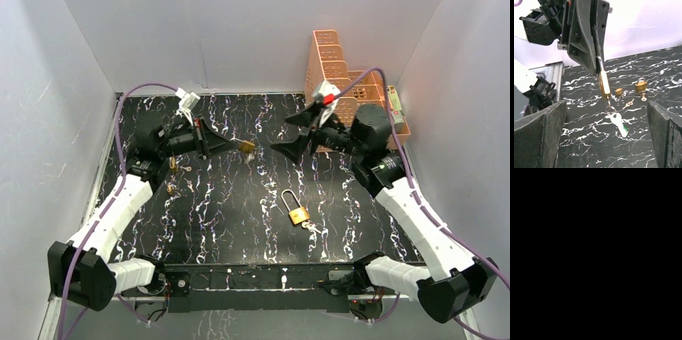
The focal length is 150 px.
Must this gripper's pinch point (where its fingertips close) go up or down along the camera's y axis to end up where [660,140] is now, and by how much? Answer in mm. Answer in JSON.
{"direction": "down", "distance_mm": 21}

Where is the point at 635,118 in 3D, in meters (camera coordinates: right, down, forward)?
(0.136, 0.124, 0.540)

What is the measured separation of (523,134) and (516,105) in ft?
2.312

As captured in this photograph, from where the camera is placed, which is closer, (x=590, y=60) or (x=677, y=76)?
(x=590, y=60)

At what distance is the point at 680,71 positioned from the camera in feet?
2.164

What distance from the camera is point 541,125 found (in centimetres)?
9.9

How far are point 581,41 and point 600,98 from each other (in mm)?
409

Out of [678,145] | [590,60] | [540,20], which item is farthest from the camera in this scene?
[540,20]

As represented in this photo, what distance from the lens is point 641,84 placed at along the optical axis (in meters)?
0.596

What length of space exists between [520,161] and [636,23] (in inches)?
30.80

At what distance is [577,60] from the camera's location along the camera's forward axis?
0.867 ft

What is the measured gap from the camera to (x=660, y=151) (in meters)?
0.101

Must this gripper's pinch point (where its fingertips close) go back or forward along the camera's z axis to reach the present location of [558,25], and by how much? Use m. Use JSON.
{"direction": "forward", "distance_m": 0.186}

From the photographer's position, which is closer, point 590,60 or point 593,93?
point 590,60

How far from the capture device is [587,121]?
0.570m

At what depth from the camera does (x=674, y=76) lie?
2.110 feet

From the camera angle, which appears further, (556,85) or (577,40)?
(556,85)

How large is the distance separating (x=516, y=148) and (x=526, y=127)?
1.2cm

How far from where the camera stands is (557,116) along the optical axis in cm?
12.9

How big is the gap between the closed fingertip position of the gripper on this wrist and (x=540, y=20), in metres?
0.277

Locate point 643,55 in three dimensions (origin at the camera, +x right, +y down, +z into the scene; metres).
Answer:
(0.245, -0.152, 0.791)

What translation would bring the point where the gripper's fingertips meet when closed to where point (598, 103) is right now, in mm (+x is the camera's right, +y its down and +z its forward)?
(-6, 61, 472)

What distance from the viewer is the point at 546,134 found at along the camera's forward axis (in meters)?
0.107

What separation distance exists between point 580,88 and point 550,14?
0.416m

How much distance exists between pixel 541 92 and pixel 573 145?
214mm

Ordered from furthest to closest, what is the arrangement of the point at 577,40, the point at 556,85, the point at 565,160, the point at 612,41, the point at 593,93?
the point at 612,41, the point at 556,85, the point at 593,93, the point at 565,160, the point at 577,40

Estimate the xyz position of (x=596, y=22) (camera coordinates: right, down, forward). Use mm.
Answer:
(-2, -96, 238)
